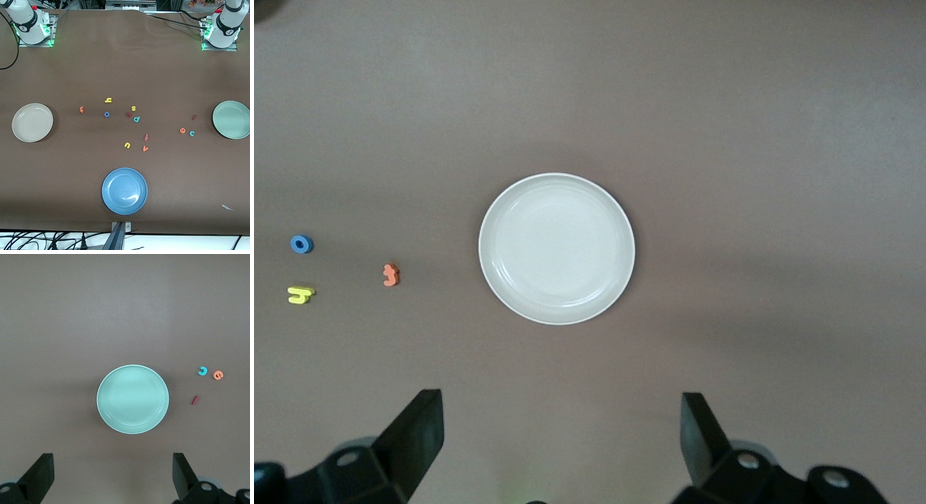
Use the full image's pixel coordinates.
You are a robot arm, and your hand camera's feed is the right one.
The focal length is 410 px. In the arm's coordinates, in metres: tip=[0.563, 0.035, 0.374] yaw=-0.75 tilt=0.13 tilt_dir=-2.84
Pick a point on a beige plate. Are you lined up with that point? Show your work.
Beige plate: pixel (556, 249)
Where the gripper would land: (598, 236)
Gap right in the image ~ -0.055 m
Gap up in the image ~ -0.020 m
Image right, in the arm's axes = (cos(yaw), sin(yaw)) = (cos(-0.75), sin(-0.75)) = (0.732, -0.682)
Image up, in the arm's axes = (-sin(yaw), cos(yaw)) = (0.682, 0.732)
Move = gap right * image right + gap up * image up = -0.055 * (0.732, -0.682) + (-0.020) * (0.682, 0.732) = (-0.054, 0.023) m
Target = tip + move = (0.563, 0.035) + (-0.054, 0.023) = (0.509, 0.058) m
Length of the move = sqrt((-0.054)**2 + 0.023**2) = 0.059 m
Lined up (within 0.02 m)? 0.059 >= 0.02, so no
